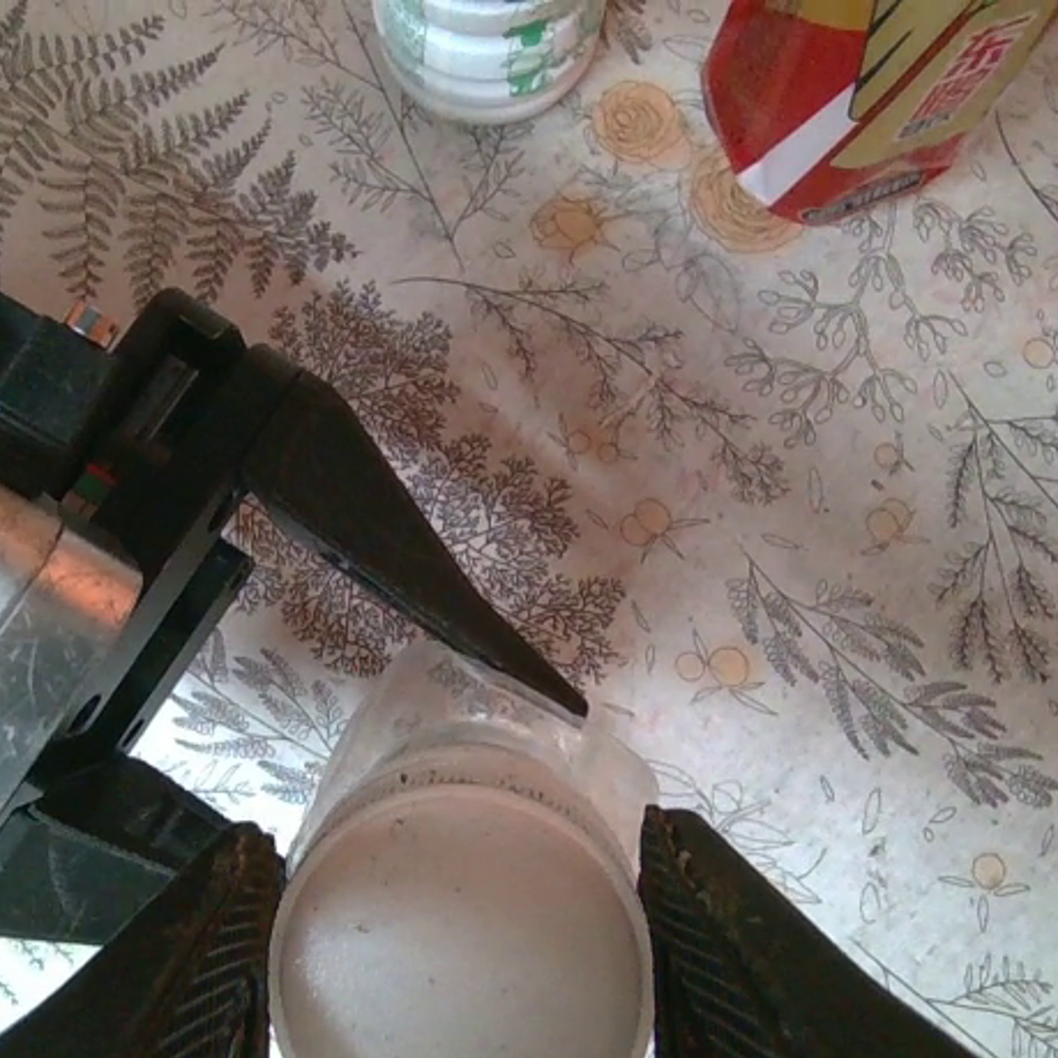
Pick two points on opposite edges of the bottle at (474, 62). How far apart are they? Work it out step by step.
Actual size ≈ 5.9 cm
Endpoints: (388, 62), (591, 62)
Apparent size = 591 - 388 = 203 px
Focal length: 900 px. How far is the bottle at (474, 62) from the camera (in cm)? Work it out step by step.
Depth = focal length · actual size / apparent size = 900 · 5.9 / 203 = 26.2 cm
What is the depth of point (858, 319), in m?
0.263
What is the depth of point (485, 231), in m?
0.270
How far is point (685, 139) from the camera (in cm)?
27.2
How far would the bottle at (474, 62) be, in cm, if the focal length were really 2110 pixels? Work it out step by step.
Depth = focal length · actual size / apparent size = 2110 · 5.9 / 203 = 61.3 cm
